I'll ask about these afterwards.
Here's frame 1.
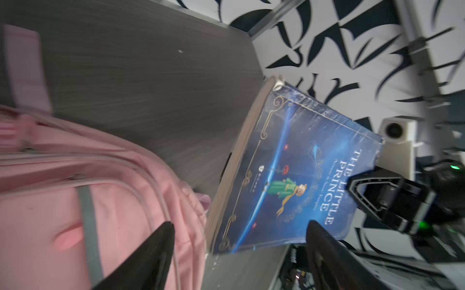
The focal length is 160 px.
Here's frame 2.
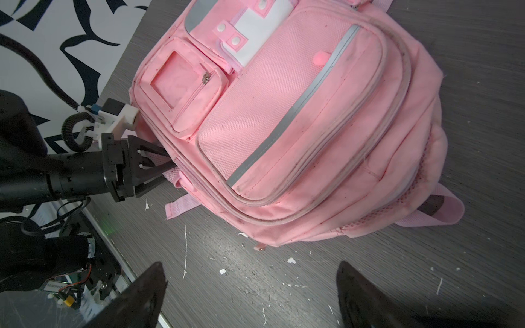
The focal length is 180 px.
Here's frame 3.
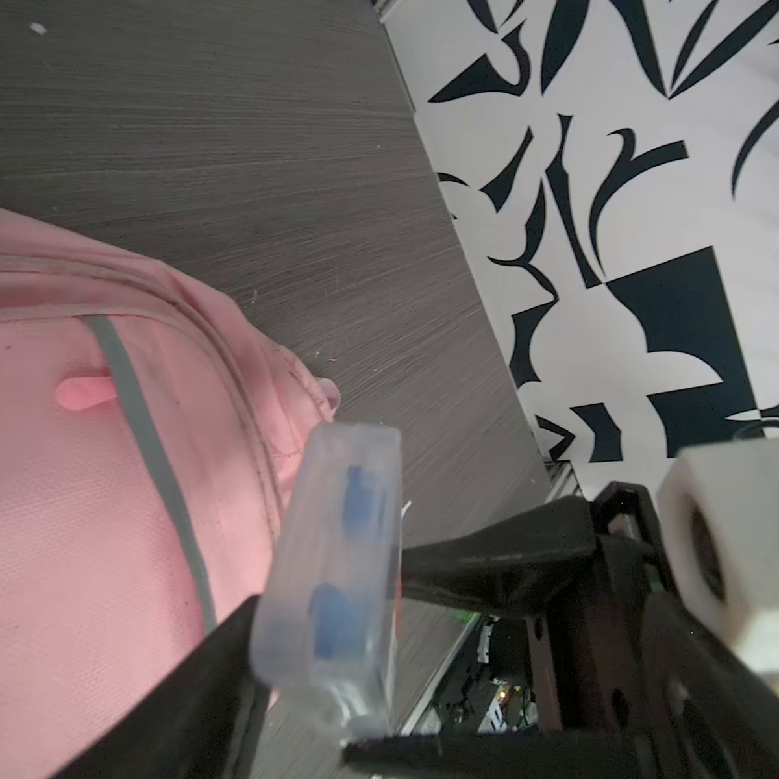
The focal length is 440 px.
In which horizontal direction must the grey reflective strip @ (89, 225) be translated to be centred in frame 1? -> right
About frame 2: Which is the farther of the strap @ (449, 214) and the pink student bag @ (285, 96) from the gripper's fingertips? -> strap
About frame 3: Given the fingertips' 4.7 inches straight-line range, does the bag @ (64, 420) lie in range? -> No
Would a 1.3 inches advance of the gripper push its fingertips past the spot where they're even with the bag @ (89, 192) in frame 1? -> No
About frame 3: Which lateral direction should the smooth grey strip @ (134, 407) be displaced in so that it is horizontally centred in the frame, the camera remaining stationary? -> right
